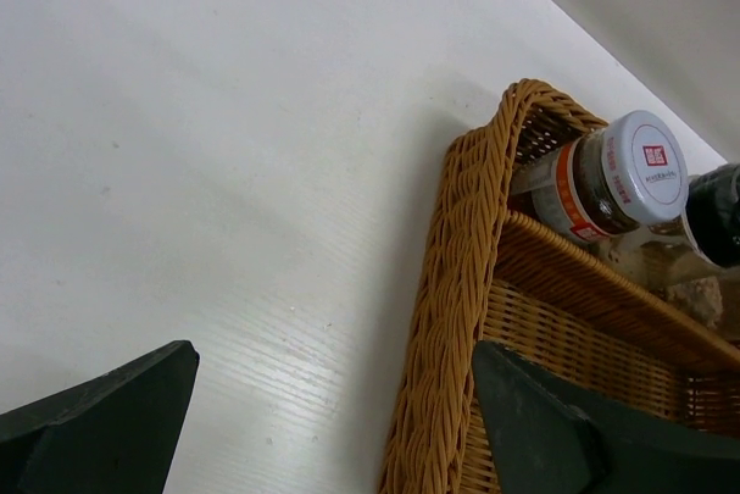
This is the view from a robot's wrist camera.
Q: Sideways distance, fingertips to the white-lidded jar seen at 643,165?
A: About 6 inches right.
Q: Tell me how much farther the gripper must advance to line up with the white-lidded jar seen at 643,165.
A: About 5 inches.
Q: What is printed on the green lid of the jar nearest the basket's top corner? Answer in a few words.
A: The lid is white, not green.
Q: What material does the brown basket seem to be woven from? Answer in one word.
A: Wicker
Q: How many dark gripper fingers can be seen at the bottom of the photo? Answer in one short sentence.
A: There are two gripper fingers.
